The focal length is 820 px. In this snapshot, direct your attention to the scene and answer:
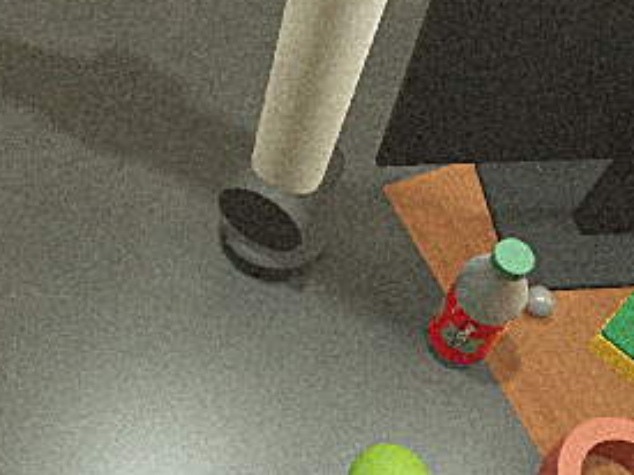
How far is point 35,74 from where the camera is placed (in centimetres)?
88.4

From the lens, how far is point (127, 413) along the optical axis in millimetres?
725

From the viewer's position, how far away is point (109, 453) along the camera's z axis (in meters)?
0.707

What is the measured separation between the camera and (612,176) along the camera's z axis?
801 millimetres

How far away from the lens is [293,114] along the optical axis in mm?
609

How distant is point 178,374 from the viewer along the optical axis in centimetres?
74.8

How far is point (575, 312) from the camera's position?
838 mm

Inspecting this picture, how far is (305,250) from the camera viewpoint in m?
0.787
